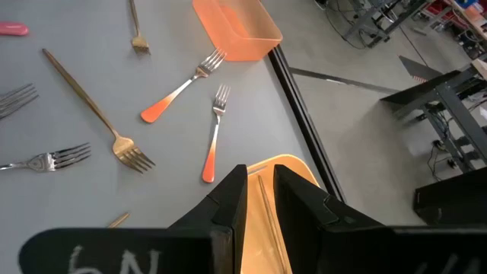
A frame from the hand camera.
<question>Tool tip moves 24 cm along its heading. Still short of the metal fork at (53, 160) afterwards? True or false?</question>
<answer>False.</answer>
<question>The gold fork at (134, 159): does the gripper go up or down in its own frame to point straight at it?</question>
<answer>Down.</answer>
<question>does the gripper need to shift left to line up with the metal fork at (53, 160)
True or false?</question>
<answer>True.</answer>
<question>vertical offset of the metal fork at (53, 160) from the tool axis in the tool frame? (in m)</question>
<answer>Down: 0.064 m.</answer>
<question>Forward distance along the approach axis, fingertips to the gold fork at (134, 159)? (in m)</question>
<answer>0.178 m.</answer>
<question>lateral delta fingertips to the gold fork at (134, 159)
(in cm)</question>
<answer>Left: 14.4 cm.</answer>
